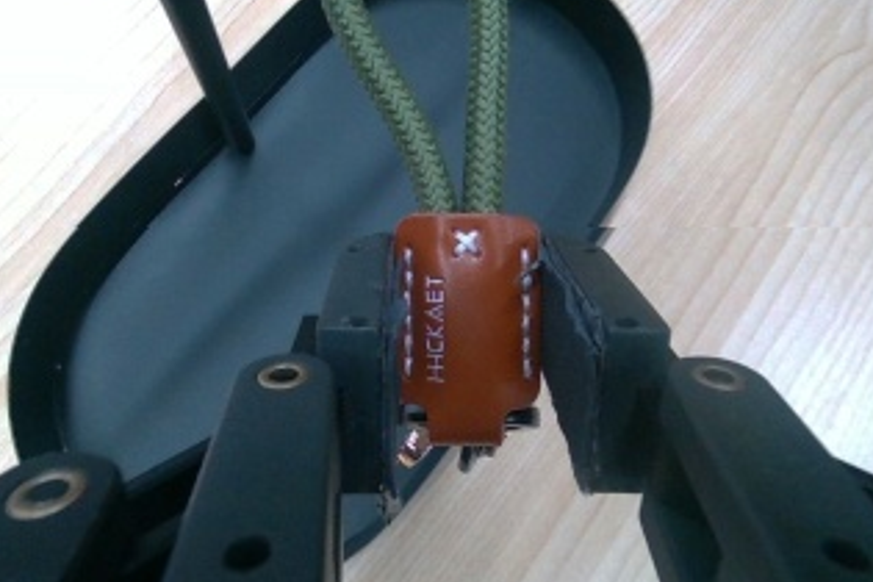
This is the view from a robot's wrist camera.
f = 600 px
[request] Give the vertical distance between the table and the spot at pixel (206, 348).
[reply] 0.0 in.
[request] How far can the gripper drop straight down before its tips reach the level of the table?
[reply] 5.5 in.
